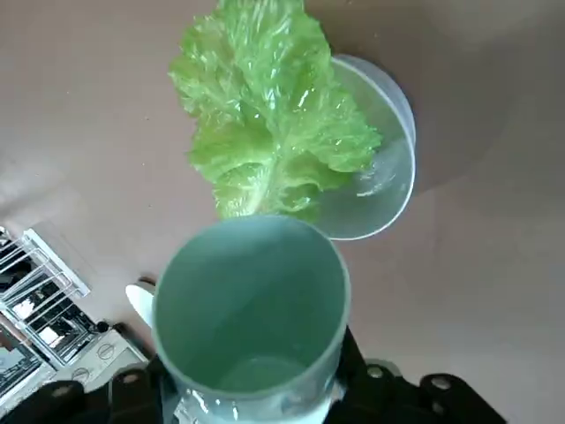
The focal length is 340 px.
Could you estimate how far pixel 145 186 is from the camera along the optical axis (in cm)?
42.8

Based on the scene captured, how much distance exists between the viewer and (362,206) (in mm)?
220

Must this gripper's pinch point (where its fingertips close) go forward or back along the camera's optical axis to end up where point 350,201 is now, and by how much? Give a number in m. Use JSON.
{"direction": "forward", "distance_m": 0.069}

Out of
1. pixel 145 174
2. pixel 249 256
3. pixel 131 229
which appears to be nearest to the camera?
pixel 249 256

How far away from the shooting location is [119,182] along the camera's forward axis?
18.05 inches

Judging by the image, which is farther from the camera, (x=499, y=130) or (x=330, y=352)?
(x=499, y=130)

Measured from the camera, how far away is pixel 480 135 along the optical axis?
0.191 m

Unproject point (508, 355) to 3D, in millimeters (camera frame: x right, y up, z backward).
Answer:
(179, -113, -270)

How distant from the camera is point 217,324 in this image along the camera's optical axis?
0.521 ft

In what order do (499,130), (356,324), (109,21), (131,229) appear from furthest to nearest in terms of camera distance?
1. (131,229)
2. (356,324)
3. (109,21)
4. (499,130)

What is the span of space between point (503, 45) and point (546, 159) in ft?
0.211

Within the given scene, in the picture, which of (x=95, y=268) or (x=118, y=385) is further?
(x=95, y=268)

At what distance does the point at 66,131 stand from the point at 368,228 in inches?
17.35

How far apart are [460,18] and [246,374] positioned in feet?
0.665

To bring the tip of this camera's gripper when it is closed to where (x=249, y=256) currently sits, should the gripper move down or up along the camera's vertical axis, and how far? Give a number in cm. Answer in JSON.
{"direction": "up", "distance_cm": 3.6}

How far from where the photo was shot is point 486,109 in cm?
18.2

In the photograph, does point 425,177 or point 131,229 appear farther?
point 131,229

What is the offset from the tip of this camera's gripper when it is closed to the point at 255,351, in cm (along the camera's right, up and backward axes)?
(-0.6, -1.5, -1.7)

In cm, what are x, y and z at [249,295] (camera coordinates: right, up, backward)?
(-1.6, -3.8, -15.9)

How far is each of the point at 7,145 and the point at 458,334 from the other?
0.757 m

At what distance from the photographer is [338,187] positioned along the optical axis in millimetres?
218

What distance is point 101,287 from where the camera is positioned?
2.745 ft

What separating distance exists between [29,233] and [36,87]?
62.8cm

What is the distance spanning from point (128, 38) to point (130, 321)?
76.3cm

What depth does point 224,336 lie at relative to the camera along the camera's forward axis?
0.163 meters

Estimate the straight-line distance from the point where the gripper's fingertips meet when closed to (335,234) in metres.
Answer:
0.093

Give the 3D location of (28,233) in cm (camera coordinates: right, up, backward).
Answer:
(-68.1, -5.4, -90.5)
